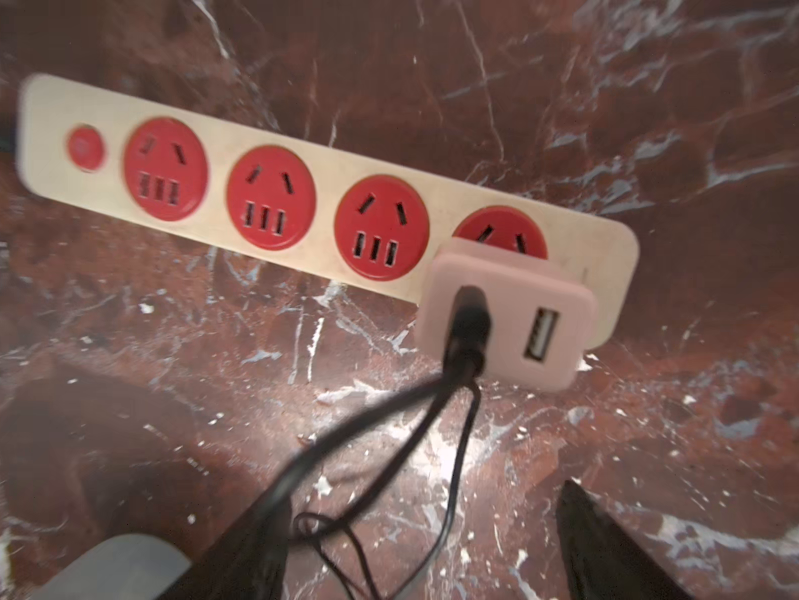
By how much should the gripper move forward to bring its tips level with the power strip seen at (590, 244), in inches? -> 2 inches
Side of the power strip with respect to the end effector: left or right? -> right
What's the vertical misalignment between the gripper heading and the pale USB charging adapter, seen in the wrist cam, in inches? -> 2 inches up
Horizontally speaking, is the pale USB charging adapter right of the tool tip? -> yes
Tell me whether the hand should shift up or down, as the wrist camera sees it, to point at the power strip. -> up
